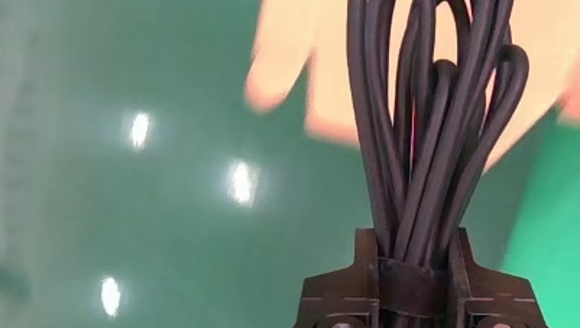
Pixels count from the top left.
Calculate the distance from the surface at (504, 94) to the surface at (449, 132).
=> 1.9 centimeters
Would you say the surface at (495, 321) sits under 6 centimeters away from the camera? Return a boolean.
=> false
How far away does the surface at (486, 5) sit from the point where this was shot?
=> 14.2 centimeters
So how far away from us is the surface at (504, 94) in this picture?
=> 15.0 centimeters
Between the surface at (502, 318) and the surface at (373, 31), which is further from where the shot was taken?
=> the surface at (373, 31)
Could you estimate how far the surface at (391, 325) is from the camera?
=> 14.6 centimeters
